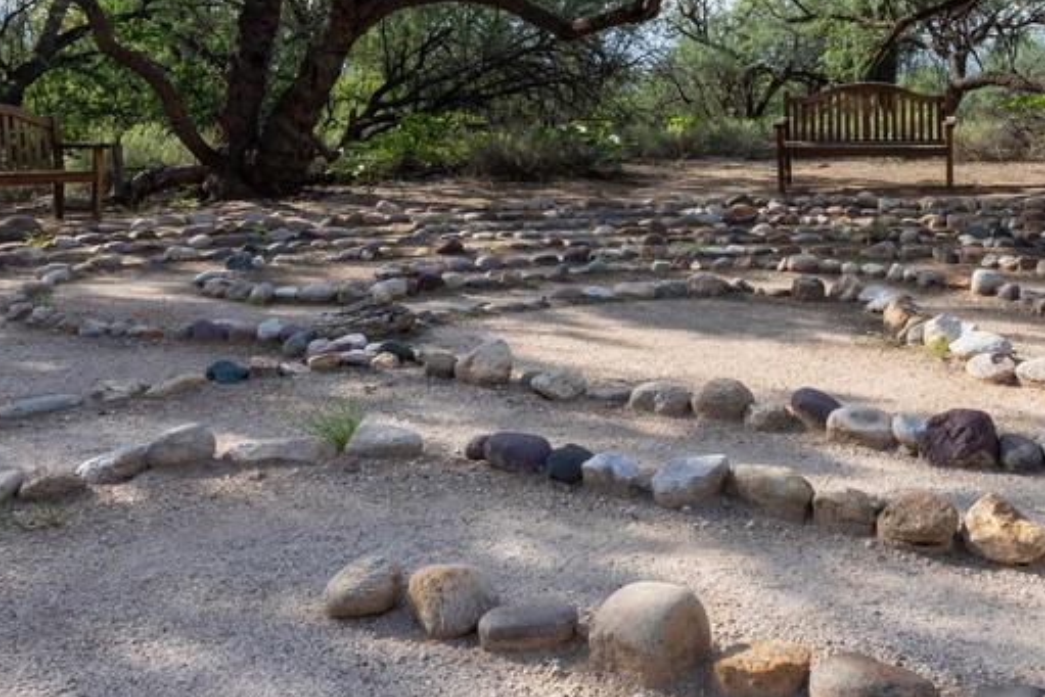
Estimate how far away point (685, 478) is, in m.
2.730
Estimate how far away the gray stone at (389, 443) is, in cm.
307.0
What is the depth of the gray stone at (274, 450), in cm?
304.5
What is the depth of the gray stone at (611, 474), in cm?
280.9
